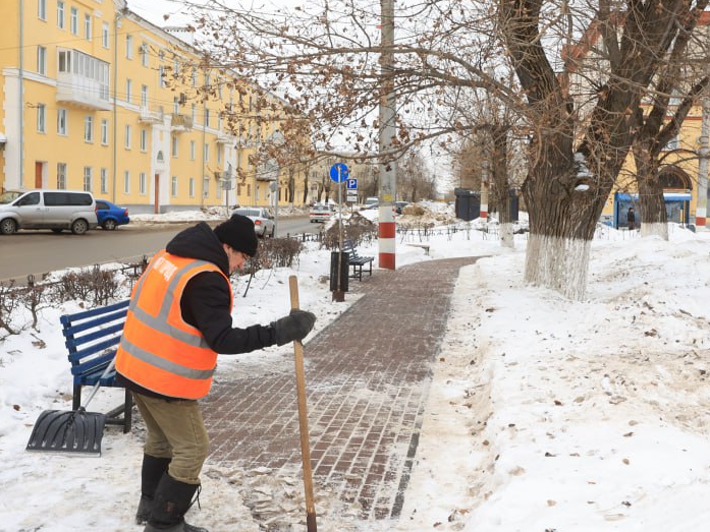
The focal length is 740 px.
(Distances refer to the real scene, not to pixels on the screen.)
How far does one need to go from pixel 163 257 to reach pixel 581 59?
24.8 ft

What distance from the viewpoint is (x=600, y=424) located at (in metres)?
5.33

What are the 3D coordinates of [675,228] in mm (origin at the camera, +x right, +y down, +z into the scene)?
(15869, -1859, 35548)

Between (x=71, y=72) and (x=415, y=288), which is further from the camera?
(x=71, y=72)

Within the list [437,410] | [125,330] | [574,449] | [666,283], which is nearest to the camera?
[125,330]

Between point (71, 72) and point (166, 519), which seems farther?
point (71, 72)

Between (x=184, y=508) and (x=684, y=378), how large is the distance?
4.43 meters

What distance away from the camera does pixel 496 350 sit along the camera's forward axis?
26.7 feet

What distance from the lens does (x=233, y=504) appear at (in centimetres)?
458

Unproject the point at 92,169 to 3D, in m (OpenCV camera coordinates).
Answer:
(-14.26, -5.32, 41.36)

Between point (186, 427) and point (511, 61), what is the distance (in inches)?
303

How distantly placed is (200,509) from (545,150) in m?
7.80

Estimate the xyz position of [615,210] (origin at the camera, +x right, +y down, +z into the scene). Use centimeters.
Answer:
(1361, -292, 3767)

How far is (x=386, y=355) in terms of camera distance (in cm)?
881

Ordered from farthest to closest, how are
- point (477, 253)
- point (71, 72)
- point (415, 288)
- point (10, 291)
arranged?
point (71, 72) → point (477, 253) → point (415, 288) → point (10, 291)

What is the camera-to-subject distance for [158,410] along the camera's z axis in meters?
3.91

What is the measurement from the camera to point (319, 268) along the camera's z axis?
687 inches

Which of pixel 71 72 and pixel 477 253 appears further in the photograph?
pixel 71 72

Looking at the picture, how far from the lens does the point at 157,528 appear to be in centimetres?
397

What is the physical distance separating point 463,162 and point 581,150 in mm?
3667

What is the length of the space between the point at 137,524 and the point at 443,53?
668 cm

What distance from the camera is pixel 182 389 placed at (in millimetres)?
3805

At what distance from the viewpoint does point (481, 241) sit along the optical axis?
31.5 metres
